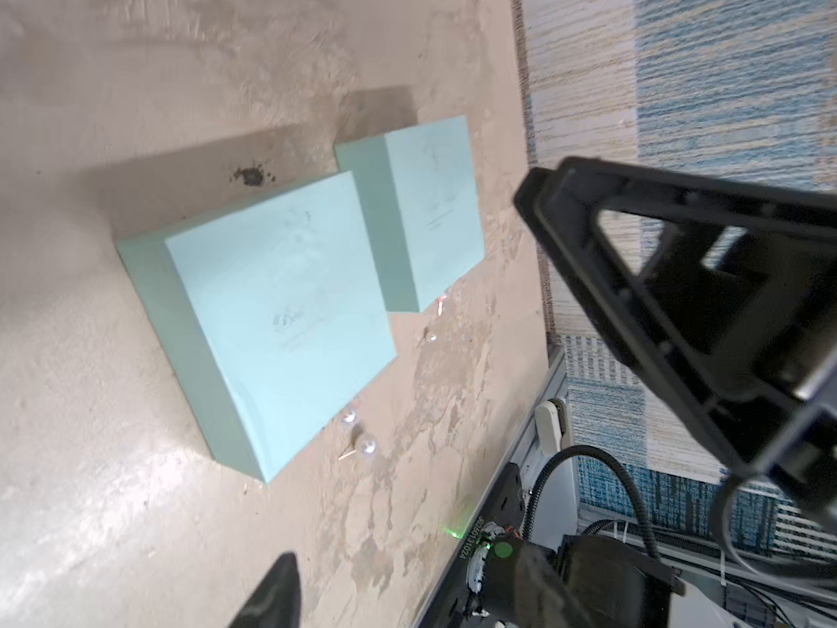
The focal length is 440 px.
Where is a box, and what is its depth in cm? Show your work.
Pixel: (255, 282)
Edge pixels: (234, 210), (307, 442)
Span in the image = √((307 − 234)² + (442 − 210)²) = 243 px
True span ≈ 8.8 cm
Distance = focal length × true span ÷ span in the image = 440 × 8.8 ÷ 243 = 15.9 cm
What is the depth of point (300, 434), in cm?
17.7
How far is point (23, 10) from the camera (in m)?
0.13
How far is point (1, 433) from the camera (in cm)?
12.7
